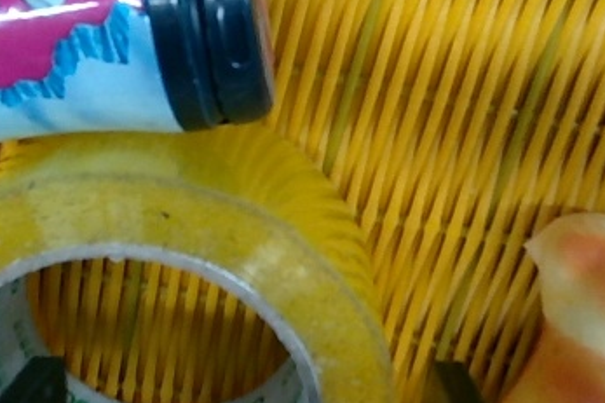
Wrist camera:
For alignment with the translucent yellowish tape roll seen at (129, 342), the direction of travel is left.
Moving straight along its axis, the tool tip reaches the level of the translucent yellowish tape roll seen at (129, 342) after 1 in.
